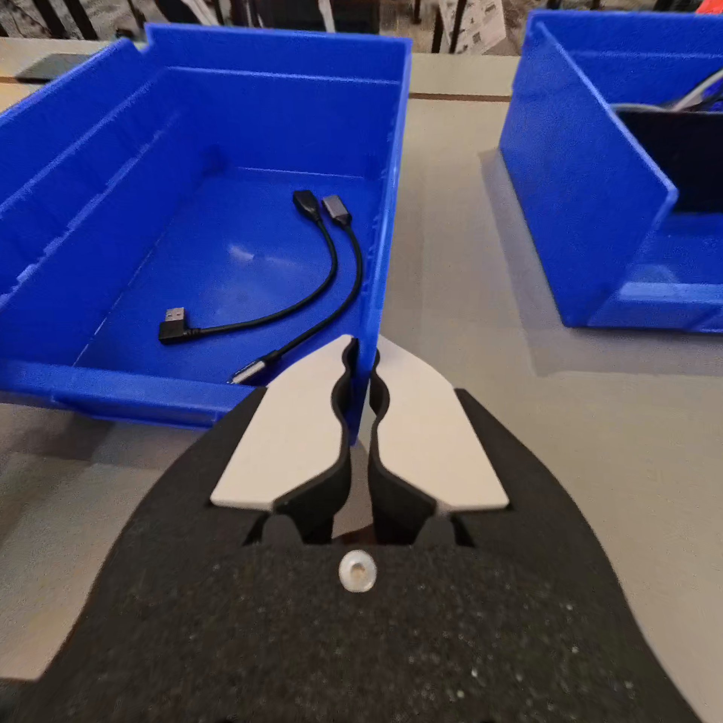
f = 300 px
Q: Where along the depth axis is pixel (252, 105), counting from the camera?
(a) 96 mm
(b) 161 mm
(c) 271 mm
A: c
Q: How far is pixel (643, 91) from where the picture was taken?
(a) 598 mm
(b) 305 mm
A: b
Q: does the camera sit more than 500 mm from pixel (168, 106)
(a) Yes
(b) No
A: b
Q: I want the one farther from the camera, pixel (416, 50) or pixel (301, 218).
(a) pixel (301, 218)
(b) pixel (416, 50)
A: b
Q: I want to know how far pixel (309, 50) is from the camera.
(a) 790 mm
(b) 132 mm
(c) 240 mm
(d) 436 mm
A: c
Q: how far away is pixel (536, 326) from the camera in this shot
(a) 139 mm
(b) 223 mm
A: b
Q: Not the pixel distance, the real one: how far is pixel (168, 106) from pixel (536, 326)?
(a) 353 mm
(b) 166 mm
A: a
